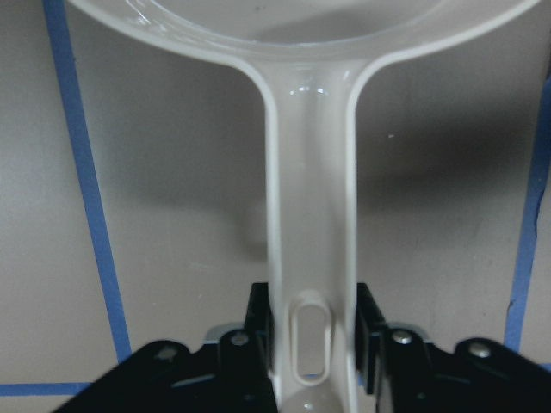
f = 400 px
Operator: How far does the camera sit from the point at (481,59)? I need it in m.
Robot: Roughly 0.193 metres.
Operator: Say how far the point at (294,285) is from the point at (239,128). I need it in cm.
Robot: Roughly 9.1 centimetres.
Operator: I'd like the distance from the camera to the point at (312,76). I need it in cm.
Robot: Roughly 15.1 centimetres.
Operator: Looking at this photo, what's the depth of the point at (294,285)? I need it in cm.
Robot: Roughly 14.9 centimetres.
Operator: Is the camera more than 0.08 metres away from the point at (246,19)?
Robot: Yes.
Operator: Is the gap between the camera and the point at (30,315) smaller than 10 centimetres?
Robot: No.
